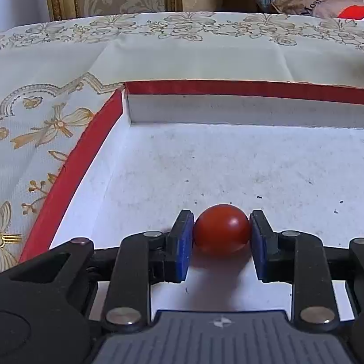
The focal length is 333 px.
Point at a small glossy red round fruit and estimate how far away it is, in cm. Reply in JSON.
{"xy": [221, 228], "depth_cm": 13.7}
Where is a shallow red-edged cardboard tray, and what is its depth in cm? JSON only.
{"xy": [295, 91], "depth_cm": 23.7}
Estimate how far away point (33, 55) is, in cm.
37.6
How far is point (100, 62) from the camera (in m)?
0.33
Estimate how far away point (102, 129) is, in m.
0.20
